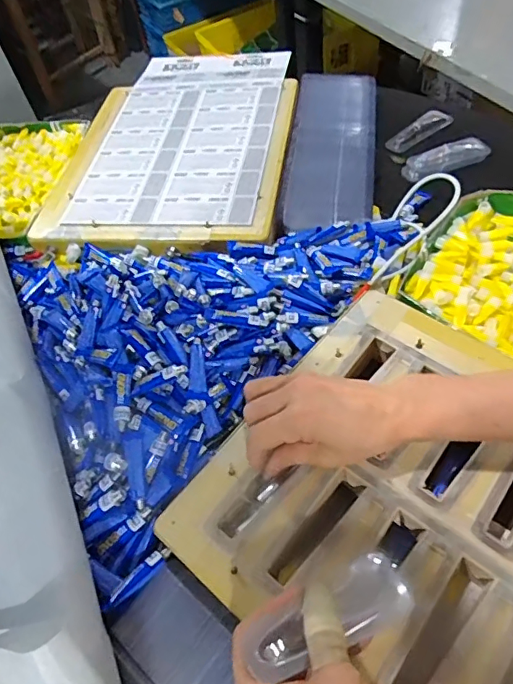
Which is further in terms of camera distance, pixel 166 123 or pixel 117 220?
pixel 166 123

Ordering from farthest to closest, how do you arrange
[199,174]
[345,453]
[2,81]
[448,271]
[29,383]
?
[2,81] > [199,174] > [448,271] > [29,383] > [345,453]

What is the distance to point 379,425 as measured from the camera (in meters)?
0.333

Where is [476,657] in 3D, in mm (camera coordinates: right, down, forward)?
(136, 194, 307)

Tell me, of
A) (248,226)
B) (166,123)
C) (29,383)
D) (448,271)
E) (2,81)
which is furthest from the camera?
(2,81)

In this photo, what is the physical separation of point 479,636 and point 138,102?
0.778 metres

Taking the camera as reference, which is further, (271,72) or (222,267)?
(271,72)

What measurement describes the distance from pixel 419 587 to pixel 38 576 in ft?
0.817

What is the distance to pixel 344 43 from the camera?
1.696 metres

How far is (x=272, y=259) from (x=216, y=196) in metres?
0.126

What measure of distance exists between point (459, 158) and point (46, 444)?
574 millimetres

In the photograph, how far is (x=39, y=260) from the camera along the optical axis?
606mm

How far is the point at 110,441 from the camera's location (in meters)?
0.415

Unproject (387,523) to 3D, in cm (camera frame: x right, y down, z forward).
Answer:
(9.4, 13.0, 35.7)

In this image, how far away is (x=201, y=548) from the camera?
36.1 centimetres

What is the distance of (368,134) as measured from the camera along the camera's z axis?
656 millimetres

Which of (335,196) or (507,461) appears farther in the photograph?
(335,196)

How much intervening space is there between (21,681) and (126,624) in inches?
3.44

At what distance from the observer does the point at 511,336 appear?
17.84 inches

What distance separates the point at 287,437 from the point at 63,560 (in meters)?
0.176

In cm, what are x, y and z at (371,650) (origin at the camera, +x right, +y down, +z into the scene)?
(7.2, 19.3, 31.1)

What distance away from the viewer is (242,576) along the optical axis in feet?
1.136

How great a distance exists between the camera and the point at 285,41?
1.274m
